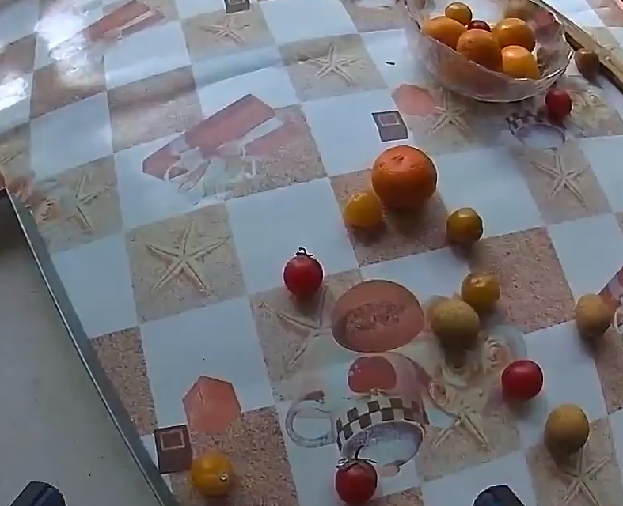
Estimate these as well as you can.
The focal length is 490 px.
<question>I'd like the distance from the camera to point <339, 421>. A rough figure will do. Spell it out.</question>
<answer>Twenty-five centimetres</answer>
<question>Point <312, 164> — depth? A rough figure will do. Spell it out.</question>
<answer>Thirty-one centimetres</answer>
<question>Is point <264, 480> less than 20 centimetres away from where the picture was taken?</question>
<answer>No</answer>
